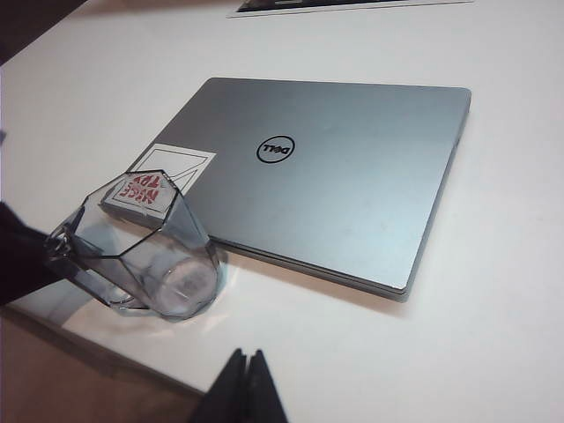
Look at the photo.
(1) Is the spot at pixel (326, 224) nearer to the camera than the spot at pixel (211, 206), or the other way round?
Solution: Looks like the spot at pixel (326, 224).
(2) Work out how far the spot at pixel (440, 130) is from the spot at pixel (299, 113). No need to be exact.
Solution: Somewhere around 147 mm.
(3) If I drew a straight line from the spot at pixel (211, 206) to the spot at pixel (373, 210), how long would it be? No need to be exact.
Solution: About 150 mm, straight-line.
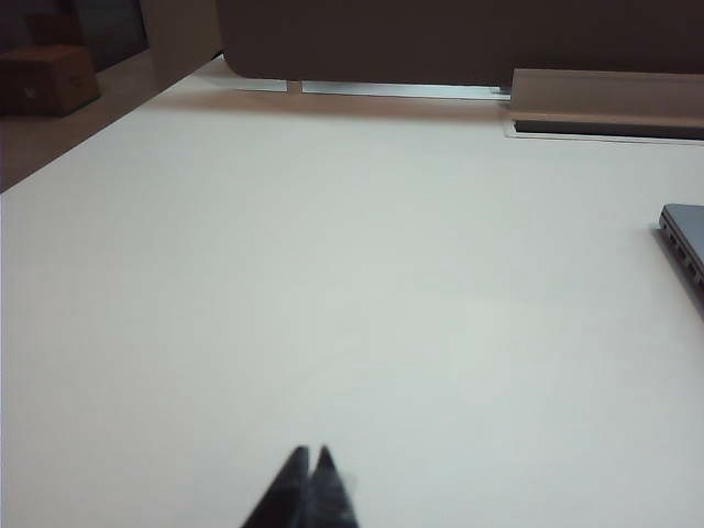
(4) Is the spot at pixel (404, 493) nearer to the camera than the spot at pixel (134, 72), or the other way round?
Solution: Looks like the spot at pixel (404, 493).
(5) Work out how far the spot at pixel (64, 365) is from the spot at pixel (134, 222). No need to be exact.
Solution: Somewhere around 174 mm.
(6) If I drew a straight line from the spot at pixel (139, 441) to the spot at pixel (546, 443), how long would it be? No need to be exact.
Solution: About 206 mm, straight-line.
